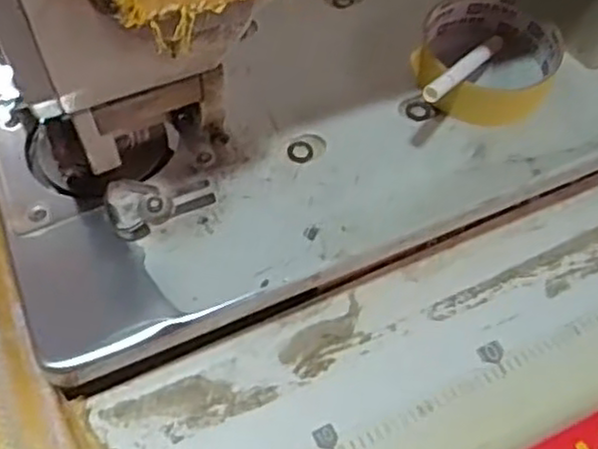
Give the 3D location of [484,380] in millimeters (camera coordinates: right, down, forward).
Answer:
(98, 82, 381)

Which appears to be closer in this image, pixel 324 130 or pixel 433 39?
pixel 324 130

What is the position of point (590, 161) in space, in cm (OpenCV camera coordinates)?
(16.3, -3.5, 39.1)

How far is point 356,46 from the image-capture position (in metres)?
0.44

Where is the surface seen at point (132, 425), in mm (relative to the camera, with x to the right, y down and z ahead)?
(-83, 99, 365)

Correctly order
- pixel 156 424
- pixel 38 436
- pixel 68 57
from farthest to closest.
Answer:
1. pixel 156 424
2. pixel 38 436
3. pixel 68 57

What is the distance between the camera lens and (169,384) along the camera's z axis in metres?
0.38

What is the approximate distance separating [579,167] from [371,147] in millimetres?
117

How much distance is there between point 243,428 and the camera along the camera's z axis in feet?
1.21

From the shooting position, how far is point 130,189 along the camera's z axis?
36.9cm

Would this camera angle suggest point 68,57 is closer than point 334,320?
Yes

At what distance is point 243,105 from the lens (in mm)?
403

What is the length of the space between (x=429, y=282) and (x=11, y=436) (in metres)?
0.23

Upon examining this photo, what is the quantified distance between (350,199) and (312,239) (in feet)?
0.10

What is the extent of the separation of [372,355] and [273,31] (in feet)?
0.67

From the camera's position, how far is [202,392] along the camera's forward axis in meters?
0.38

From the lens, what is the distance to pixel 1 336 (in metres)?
0.35

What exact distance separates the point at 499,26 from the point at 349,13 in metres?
0.10

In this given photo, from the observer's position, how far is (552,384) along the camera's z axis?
0.38 meters

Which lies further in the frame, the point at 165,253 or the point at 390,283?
the point at 390,283

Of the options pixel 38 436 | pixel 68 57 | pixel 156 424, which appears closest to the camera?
pixel 68 57

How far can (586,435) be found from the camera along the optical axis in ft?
1.21

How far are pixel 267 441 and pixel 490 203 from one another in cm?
16.9
